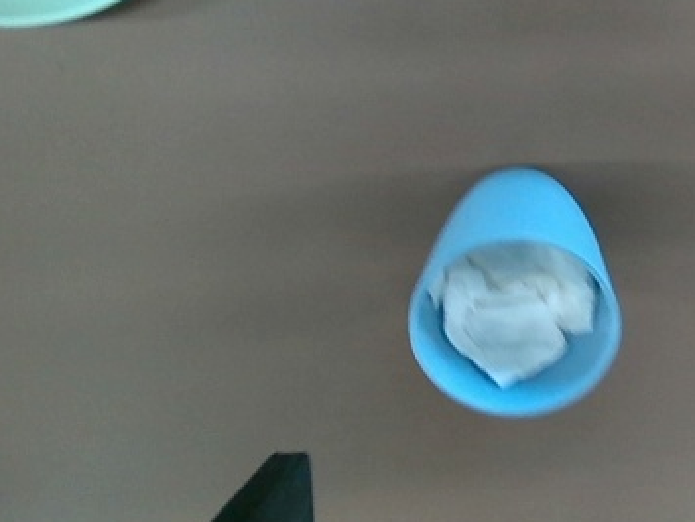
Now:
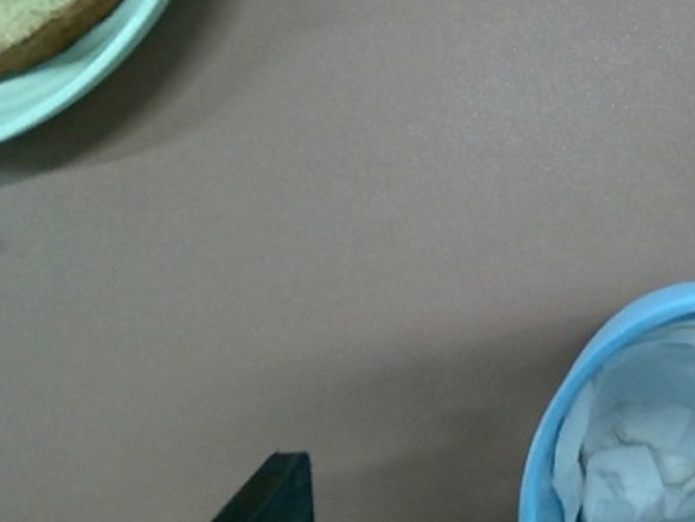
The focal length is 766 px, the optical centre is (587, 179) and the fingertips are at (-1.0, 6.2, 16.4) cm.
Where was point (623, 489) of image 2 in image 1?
[465, 291]
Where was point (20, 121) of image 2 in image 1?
[98, 2]
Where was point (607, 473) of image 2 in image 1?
[458, 281]
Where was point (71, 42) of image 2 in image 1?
out of view
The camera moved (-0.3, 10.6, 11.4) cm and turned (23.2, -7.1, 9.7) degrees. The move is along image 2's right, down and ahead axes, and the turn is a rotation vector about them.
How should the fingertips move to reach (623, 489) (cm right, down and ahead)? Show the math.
Same point in image 1: (465, 291)
Lens distortion: small
Corrected for the turn = (465, 291) rotated by (-23.2, 7.1, -9.7) degrees = (603, 659)
Shift in y = 659 - 489 = 170 px
Pixels from centre = 659 - 179 = 480 px
Depth = (focal length * move down - pixels from centre * move ahead) / shift = (766 * 10.6 - 480 * 11.4) / 170 = (8119.6 - 5472) / 170 = 2647.6 / 170 = 15.6 cm
Right of the camera = (x - centre x) * depth / focal length = (623 - 587) * 15.6 / 766 = 0.7 cm
Down from the camera = (y - centre y) * depth / focal length = (489 - 179) * 15.6 / 766 = 6.3 cm
Offset = (right, down, depth) - fingertips = (0.7, 6.3, 15.6) - (-1.0, 6.2, 16.4) = (1.7, 0.1, -0.8) cm
Is that point where the fingertips would close? yes
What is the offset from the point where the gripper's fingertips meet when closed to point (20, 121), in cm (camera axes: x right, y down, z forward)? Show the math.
Same point in image 1: (98, 2)
Lens distortion: small
Corrected for the turn = (98, 2) rotated by (-23.2, 7.1, -9.7) degrees = (223, 390)
Shift in y = 390 - 121 = 269 px
Pixels from centre = 390 - 179 = 211 px
Depth = (focal length * move down - pixels from centre * move ahead) / shift = (766 * 10.6 - 211 * 11.4) / 269 = (8119.6 - 2405.4) / 269 = 5714.2 / 269 = 21.2 cm
Right of the camera ~ -15.9 cm
Down from the camera ~ -1.6 cm
Offset = (right, down, depth) - fingertips = (-15.9, -1.6, 21.2) - (-1.0, 6.2, 16.4) = (-14.9, -7.8, 4.8) cm
Is that point where the fingertips would close? no
